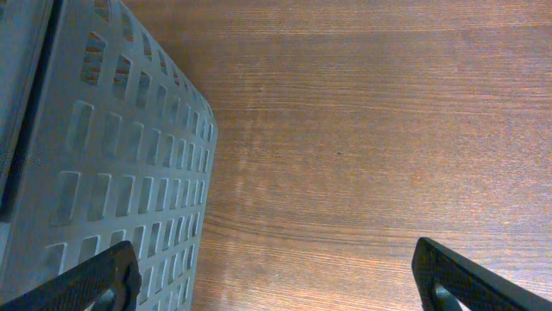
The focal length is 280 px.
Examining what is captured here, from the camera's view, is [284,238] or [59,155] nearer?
[59,155]

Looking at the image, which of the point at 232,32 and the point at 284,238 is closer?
the point at 284,238

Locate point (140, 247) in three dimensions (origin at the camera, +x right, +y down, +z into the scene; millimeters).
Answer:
(-104, 69, 210)

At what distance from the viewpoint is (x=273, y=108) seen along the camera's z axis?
1.229 ft

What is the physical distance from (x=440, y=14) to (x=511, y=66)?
104 millimetres

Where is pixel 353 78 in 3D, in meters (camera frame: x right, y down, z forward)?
(0.098, -0.100, 0.360)

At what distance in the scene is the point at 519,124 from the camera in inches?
12.41

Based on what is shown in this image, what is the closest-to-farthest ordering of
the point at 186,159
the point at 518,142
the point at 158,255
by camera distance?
the point at 158,255
the point at 186,159
the point at 518,142

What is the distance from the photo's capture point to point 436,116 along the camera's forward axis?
334 millimetres

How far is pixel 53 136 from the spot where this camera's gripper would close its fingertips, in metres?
0.12

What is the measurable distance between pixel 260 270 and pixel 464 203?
0.25 m

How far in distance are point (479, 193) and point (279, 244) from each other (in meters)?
0.24

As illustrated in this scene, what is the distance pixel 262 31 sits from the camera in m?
0.39

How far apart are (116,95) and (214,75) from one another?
243 millimetres

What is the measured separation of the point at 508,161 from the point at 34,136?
16.25 inches

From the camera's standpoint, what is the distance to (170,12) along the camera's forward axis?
429 mm

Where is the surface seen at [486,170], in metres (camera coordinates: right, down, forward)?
(0.237, 0.016, 0.315)

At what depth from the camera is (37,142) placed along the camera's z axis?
4.70 inches

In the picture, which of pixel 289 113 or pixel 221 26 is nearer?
pixel 289 113

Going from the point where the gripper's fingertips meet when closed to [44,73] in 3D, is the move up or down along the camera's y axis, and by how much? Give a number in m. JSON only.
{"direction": "up", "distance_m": 0.069}

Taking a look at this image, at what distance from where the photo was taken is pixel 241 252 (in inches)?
14.01

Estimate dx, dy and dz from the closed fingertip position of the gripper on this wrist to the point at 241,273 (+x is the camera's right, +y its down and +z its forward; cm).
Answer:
(-4.4, 11.4, 25.7)

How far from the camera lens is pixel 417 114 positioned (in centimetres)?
33.9

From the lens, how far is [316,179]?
13.82 inches

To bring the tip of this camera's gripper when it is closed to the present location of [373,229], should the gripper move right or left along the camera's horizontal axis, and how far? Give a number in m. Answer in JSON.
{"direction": "right", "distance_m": 0.115}

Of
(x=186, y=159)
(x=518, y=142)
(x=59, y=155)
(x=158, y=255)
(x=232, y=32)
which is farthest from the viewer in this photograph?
(x=232, y=32)

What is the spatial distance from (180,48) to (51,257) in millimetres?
353
